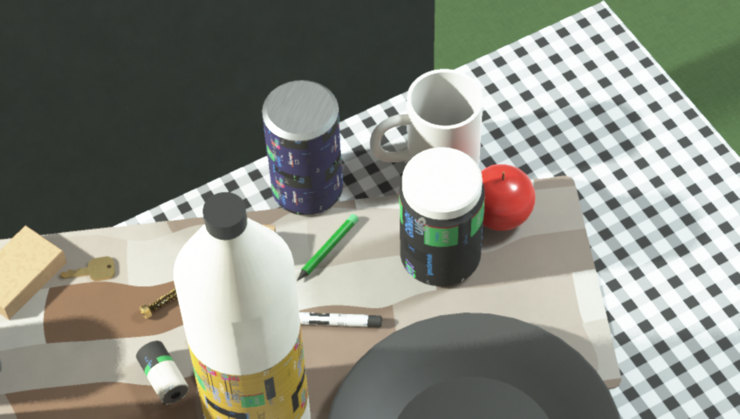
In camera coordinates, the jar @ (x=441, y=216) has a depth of 1.4 m.
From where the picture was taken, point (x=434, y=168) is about 1.4 m away.
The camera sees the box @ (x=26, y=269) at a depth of 1.5 m.
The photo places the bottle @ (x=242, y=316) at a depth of 1.2 m.
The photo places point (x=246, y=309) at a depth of 1.2 m.
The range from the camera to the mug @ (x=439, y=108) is 1.6 m.
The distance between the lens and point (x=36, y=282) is 1.5 m.
